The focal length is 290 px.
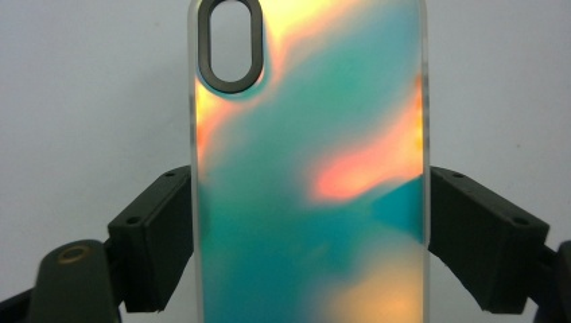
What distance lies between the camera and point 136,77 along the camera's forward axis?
0.172 m

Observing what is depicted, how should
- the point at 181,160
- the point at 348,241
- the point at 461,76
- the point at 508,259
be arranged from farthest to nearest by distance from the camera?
the point at 461,76
the point at 181,160
the point at 348,241
the point at 508,259

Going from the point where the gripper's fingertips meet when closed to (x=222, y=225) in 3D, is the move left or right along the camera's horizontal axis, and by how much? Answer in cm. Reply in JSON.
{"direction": "left", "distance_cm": 2.7}

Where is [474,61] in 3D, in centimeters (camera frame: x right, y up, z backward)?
(11.9, 6.4, -18.3)

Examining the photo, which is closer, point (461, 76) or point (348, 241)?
point (348, 241)

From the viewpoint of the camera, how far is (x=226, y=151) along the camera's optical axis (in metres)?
0.078

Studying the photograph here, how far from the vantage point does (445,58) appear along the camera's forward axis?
0.183 m

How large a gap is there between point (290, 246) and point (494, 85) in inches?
6.92

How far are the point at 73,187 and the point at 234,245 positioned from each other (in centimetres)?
12.2

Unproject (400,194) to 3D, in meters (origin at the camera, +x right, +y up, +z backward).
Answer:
(0.031, -0.009, -0.079)

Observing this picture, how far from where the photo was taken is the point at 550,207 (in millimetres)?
158

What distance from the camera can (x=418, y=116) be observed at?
0.257 ft

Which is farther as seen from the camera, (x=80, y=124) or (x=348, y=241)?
(x=80, y=124)

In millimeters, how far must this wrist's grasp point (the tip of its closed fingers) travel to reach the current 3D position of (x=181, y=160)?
81

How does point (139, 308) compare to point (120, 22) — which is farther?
point (120, 22)

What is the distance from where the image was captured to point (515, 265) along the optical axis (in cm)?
6.0

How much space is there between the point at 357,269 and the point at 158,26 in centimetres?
18.4

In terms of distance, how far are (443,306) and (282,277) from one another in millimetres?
107

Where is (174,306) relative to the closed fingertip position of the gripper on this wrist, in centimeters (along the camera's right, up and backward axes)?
(-5.9, -5.6, -1.5)

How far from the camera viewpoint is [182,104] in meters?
0.168

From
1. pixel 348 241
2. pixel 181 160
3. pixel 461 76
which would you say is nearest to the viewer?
pixel 348 241

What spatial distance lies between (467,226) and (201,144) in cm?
7.1

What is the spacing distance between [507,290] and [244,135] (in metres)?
0.069

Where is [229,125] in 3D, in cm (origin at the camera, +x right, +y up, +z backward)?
(-1.5, 1.0, -7.7)

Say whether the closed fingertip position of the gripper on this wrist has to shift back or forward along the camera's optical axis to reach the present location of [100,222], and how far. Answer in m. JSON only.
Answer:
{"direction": "forward", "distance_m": 0.034}

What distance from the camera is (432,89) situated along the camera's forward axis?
0.579ft

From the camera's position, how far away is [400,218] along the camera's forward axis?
3.16 inches
